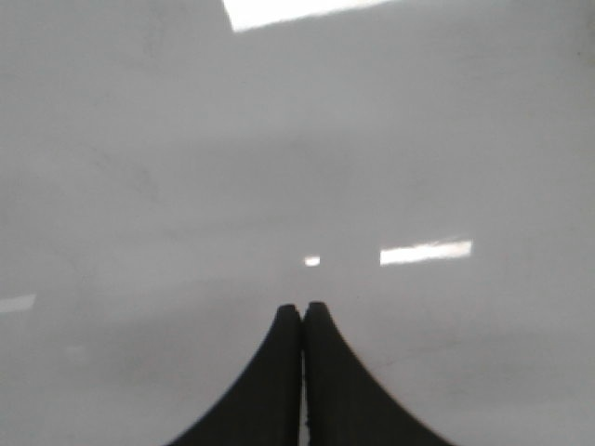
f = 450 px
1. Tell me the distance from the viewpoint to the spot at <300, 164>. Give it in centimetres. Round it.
Around 18 centimetres
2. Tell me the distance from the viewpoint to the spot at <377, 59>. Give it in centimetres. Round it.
Around 18 centimetres
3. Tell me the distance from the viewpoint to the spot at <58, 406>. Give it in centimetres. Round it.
Around 19 centimetres
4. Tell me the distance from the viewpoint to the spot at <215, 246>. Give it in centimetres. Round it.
Around 18 centimetres
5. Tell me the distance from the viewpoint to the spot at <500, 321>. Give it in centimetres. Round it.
Around 17 centimetres
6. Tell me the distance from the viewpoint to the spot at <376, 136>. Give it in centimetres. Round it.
Around 18 centimetres
